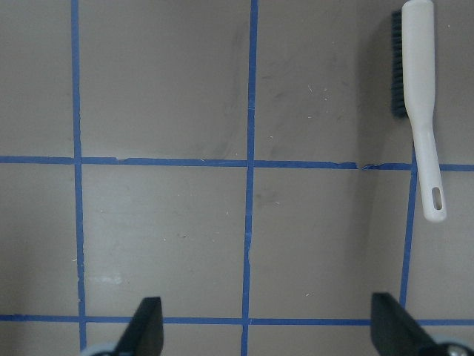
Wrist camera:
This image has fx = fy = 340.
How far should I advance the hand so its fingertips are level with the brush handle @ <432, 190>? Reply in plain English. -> To be level with the brush handle @ <432, 190>, the gripper must still advance 0.263 m.
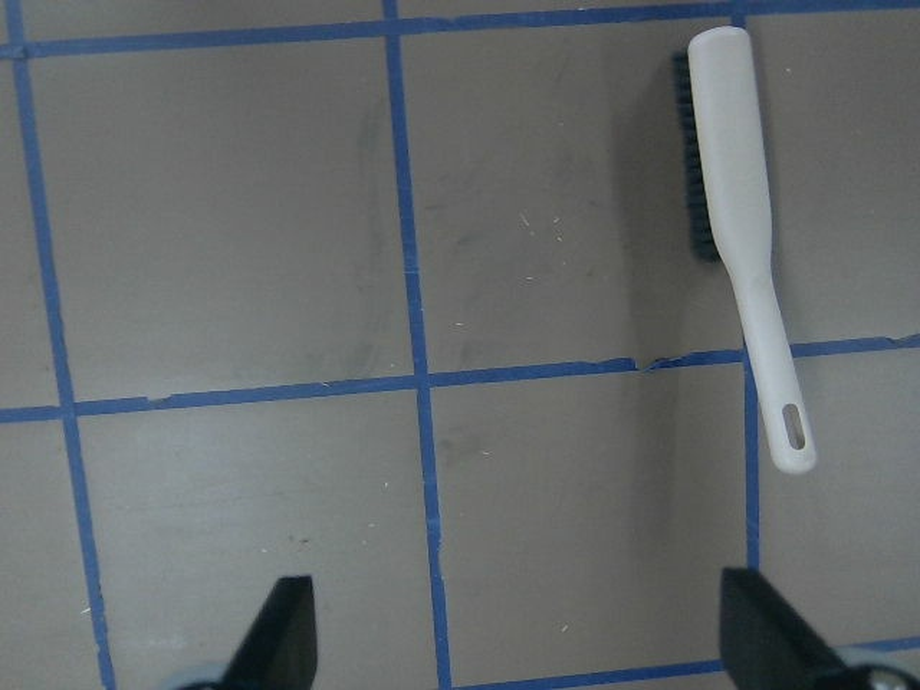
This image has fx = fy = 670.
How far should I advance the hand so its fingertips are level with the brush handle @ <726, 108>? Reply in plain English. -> To be level with the brush handle @ <726, 108>, the gripper must still advance 0.271 m.
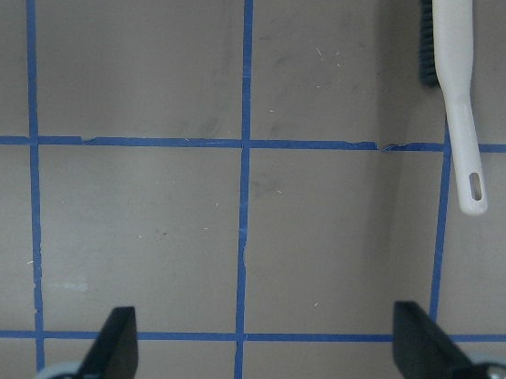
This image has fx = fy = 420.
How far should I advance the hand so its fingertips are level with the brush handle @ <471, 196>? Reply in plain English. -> To be level with the brush handle @ <471, 196>, the gripper must still advance 0.252 m.
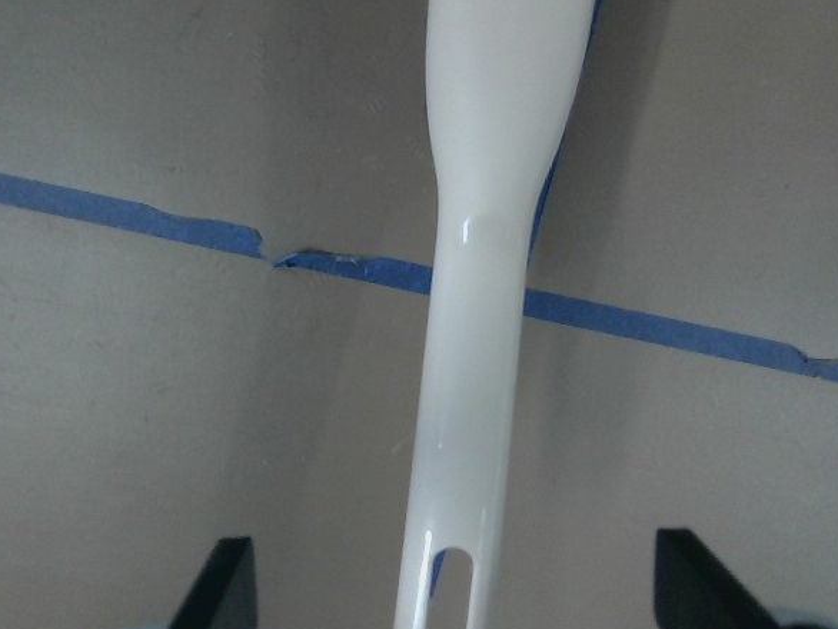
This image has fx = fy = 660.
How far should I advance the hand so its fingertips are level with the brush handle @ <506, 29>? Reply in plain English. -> To be level with the brush handle @ <506, 29>, the gripper must still advance 0.006 m.
